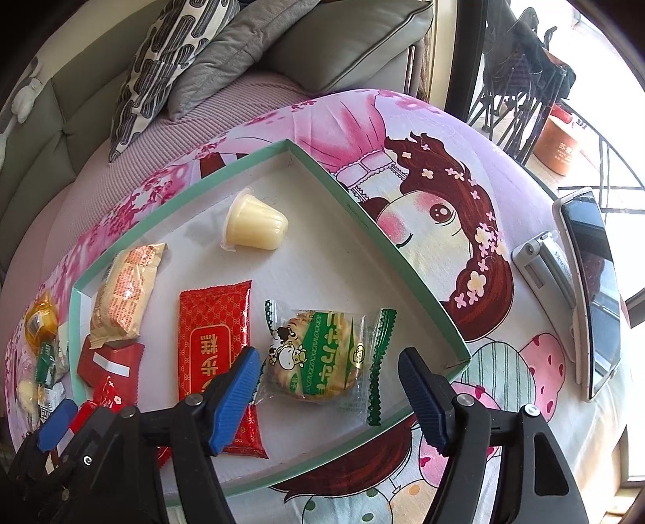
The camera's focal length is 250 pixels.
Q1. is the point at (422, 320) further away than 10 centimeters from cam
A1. yes

